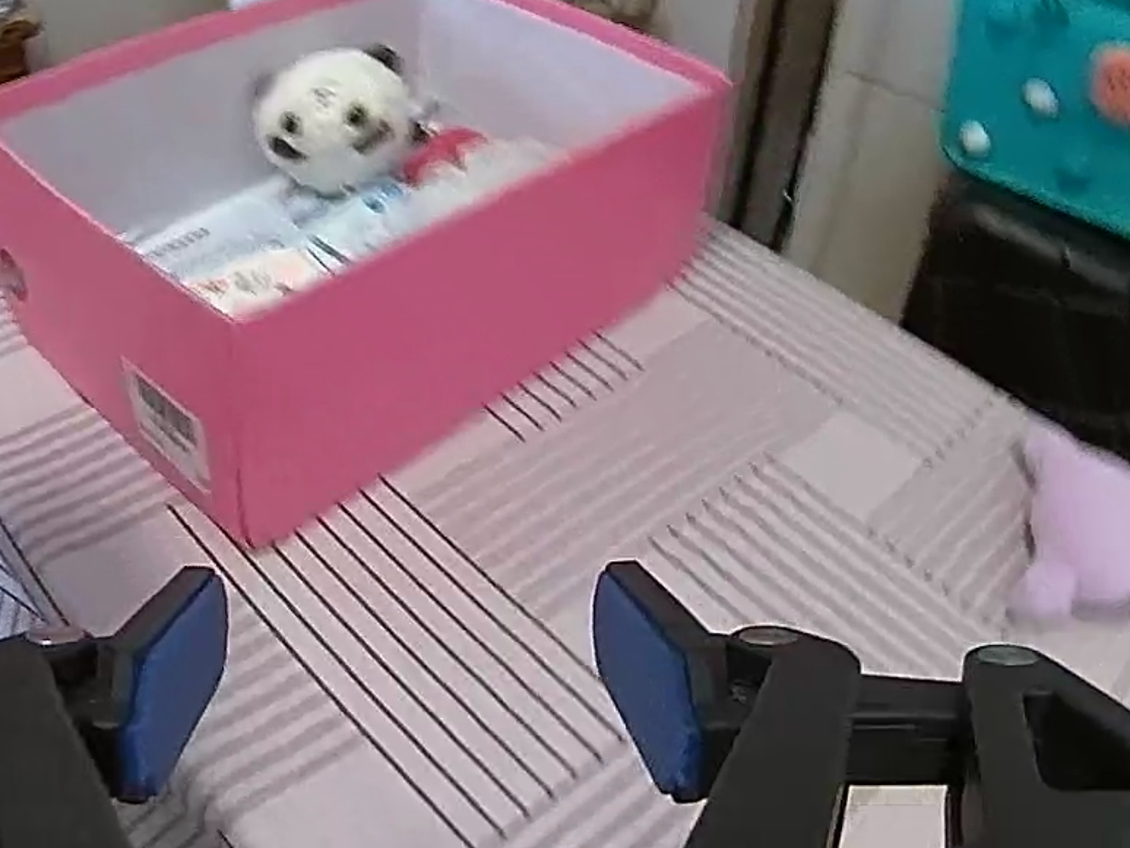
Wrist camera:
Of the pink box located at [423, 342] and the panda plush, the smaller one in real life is the panda plush.
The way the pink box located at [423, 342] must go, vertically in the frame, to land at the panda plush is up.
